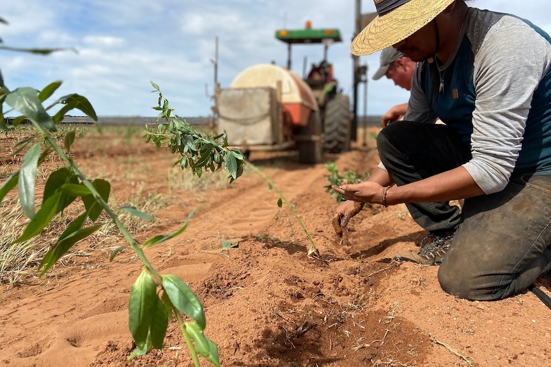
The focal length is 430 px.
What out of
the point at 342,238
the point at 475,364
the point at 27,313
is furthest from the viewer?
the point at 342,238

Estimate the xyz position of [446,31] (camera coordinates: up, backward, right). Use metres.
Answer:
(0.66, -1.87, 0.75)

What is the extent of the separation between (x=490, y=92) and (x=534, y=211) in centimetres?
54

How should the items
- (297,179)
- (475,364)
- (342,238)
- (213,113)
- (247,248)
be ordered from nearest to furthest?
(475,364) < (247,248) < (342,238) < (297,179) < (213,113)

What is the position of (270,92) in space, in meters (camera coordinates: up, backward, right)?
(1.34, -6.32, -0.08)

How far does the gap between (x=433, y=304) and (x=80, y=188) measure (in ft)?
4.54

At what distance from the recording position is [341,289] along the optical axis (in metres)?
1.93

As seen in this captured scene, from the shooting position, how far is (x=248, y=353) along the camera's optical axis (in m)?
1.45

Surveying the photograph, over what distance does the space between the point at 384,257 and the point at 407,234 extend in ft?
1.52

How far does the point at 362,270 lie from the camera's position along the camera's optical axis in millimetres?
2180

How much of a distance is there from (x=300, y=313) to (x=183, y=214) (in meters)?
1.96

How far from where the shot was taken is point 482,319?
1637 mm

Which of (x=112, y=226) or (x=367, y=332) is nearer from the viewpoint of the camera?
(x=367, y=332)

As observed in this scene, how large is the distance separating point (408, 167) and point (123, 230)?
5.63 ft

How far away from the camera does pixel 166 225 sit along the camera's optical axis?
10.0ft

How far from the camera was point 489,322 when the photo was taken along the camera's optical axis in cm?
161

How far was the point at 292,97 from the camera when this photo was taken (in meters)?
7.11

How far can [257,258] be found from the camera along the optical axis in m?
2.17

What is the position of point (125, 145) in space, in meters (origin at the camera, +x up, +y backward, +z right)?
(1.00, -11.39, -3.99)

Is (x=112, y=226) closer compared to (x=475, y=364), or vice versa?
(x=475, y=364)

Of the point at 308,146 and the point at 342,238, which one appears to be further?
the point at 308,146

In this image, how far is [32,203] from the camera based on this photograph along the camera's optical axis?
969mm

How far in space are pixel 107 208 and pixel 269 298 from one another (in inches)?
34.5
